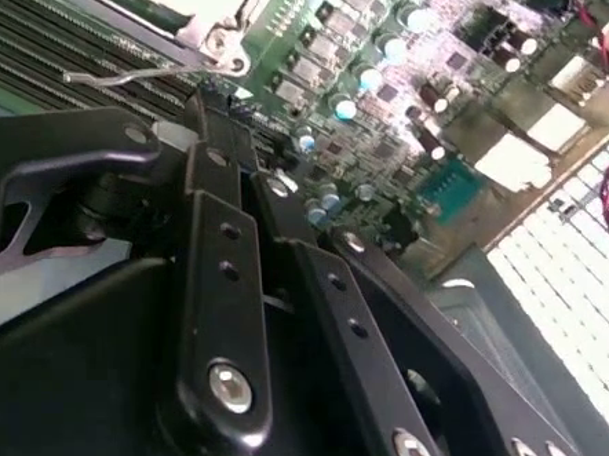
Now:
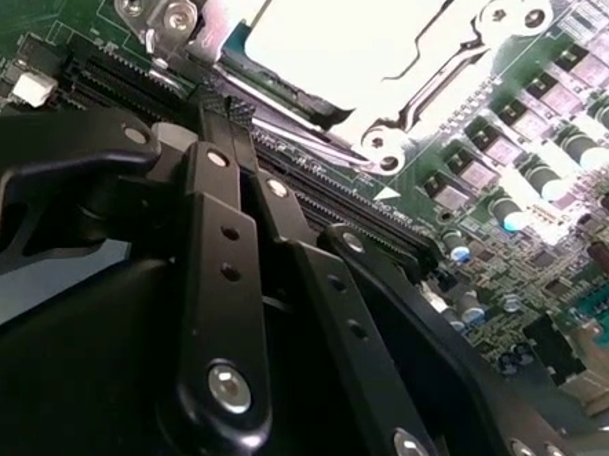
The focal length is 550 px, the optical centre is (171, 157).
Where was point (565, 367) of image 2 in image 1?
[407, 240]
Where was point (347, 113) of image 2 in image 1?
[189, 18]
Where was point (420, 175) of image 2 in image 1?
[266, 76]
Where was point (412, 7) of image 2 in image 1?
out of view
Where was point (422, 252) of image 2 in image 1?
[277, 145]
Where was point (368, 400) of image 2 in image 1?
on the gripper
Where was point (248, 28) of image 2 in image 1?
out of view
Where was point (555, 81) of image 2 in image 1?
out of view
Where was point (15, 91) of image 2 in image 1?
out of view
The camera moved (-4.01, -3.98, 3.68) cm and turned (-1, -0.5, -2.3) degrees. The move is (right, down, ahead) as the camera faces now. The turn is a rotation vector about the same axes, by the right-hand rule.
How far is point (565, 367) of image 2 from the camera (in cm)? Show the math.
Match in image 1: (407, 240)
Lens distortion: too large to triangulate
Depth by eye ≈ 19.2 cm
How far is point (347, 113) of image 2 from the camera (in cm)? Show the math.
Match in image 1: (189, 18)
Lens distortion: small
With the camera's turn undone = (189, 18) rotated by (1, 0.5, 2.3) degrees = (200, 9)
Disparity in x = 200 − 347 = -147 px
Pixels from centre = 200 − 171 = 29 px
Depth = (focal length × move right − pixels from centre × move ahead) / disparity = (550 × (-4.01) − 29 × 3.68) / (-147) = (-2205.5 − 106.72) / (-147) = -2312.22 / (-147) = 15.7 cm
